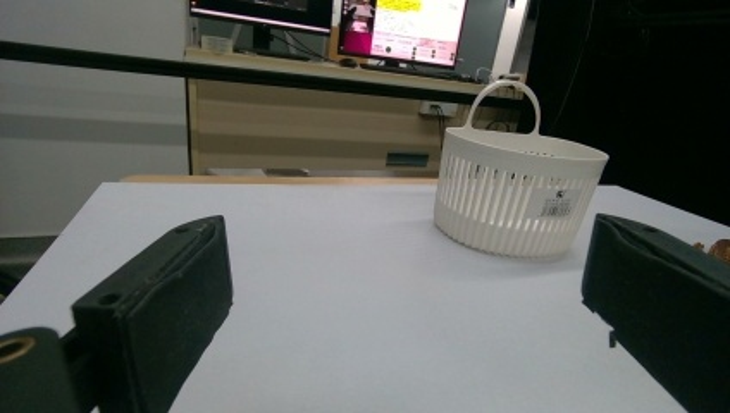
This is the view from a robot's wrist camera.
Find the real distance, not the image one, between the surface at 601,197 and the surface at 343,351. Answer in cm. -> approx. 56.3 centimeters
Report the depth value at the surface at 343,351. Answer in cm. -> approx. 21.5 centimeters
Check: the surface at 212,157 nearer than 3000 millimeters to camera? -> yes
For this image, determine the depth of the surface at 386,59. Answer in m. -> approx. 1.821 meters
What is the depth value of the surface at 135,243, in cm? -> approx. 29.7 centimeters
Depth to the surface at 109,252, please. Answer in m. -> approx. 0.280 meters
